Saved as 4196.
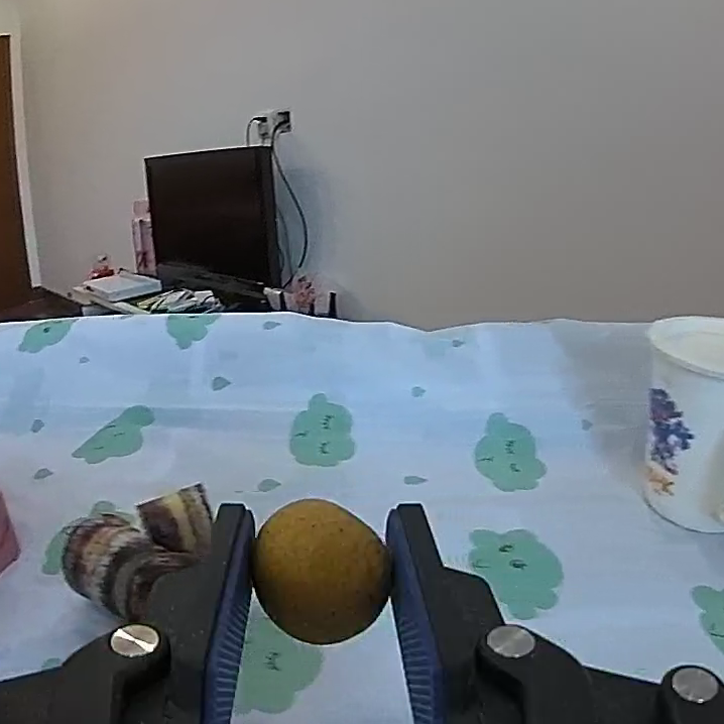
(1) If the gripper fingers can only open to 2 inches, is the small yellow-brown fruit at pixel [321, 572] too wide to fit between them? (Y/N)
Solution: N
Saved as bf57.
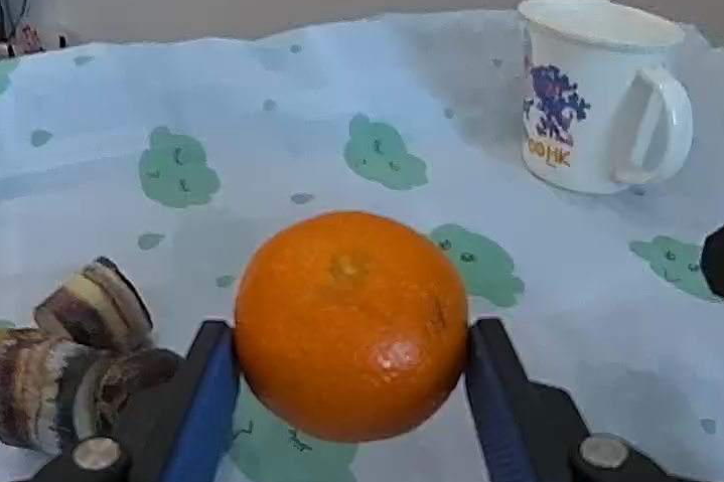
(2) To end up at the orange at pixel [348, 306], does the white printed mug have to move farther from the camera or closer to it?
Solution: closer
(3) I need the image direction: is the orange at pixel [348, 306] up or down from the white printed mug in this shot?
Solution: down
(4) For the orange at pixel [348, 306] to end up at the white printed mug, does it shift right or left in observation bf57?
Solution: right
